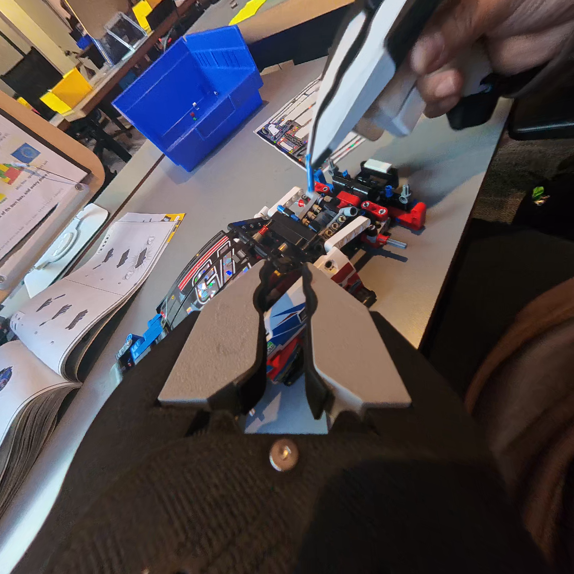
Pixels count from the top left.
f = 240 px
- the spot at column 389, row 281 depth: 191 millimeters
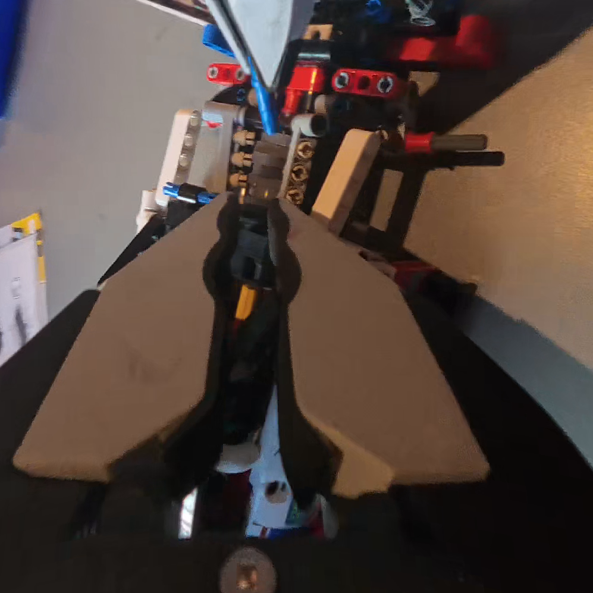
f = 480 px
- the spot at column 582, row 171 depth: 141 millimeters
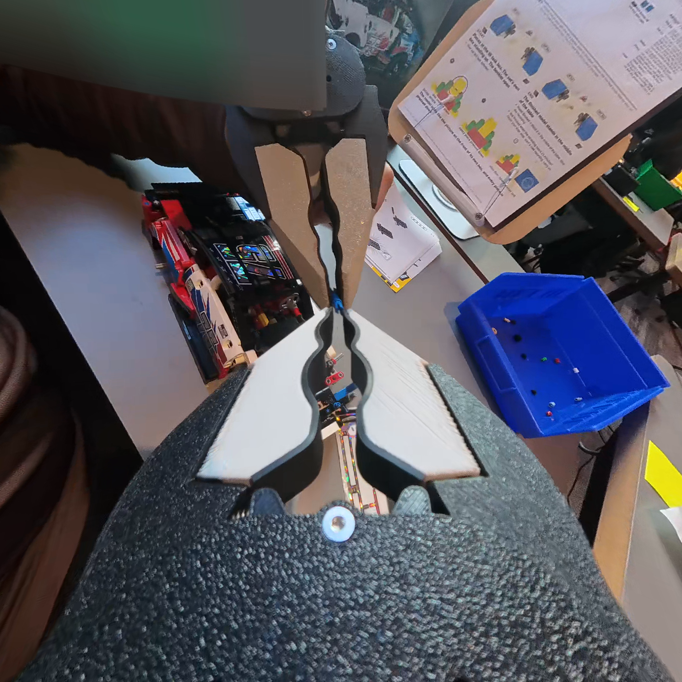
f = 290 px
- the spot at column 505, row 274 depth: 387 millimeters
